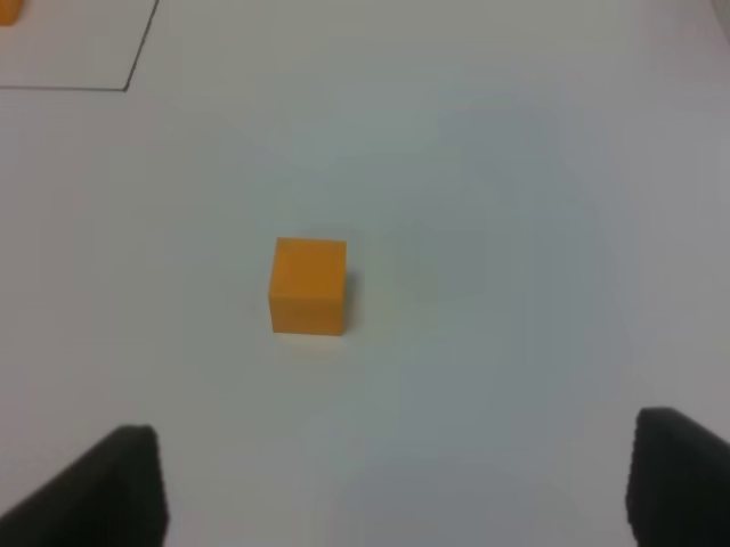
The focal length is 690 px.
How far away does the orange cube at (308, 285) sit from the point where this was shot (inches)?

roughly 14.9 inches

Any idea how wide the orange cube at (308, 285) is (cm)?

roughly 4.1 centimeters

